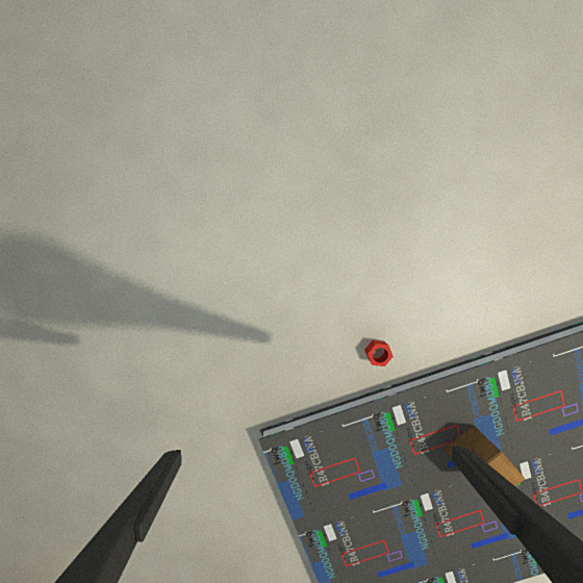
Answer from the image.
Aiming the tool tip at the book at (404, 481) without moving forward requires 0.061 m to the right and 0.071 m down.
You point straight at the surface at (107, 92) after moving 0.098 m to the left and 0.144 m up.
The sideways correction needed to align the end effector with the surface at (56, 481) is 0.153 m to the left.
The book at (404, 481) is at a depth of 0.170 m.
Along the gripper's pointing direction, the nut at (383, 357) lies ahead of the fingertips by 0.071 m.
